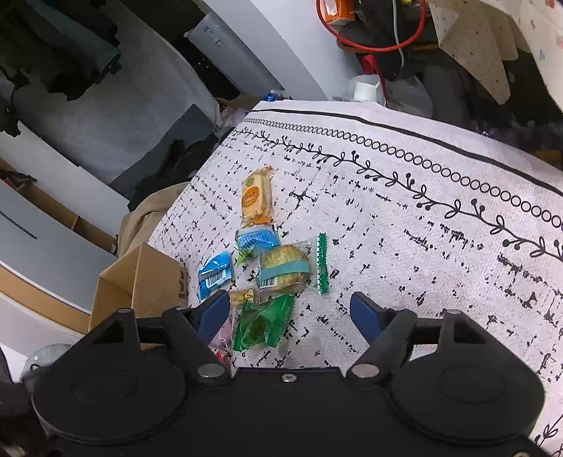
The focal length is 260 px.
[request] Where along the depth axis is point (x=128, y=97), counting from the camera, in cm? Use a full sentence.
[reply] From the viewpoint of this photo, point (x=128, y=97) is 137.3 cm away.
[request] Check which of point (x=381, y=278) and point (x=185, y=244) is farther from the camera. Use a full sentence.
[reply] Of point (x=381, y=278) and point (x=185, y=244), the one sitting further away is point (x=185, y=244).
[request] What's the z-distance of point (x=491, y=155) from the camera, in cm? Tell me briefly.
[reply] The camera sees point (x=491, y=155) at a depth of 17.6 cm.
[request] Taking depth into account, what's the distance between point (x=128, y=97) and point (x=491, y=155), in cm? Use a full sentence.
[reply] The direct distance between point (x=128, y=97) and point (x=491, y=155) works out to 195.2 cm.
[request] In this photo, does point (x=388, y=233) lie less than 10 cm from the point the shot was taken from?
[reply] nope
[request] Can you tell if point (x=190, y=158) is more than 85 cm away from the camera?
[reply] yep
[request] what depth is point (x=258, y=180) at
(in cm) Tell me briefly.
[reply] The scene depth at point (x=258, y=180) is 33.5 cm.
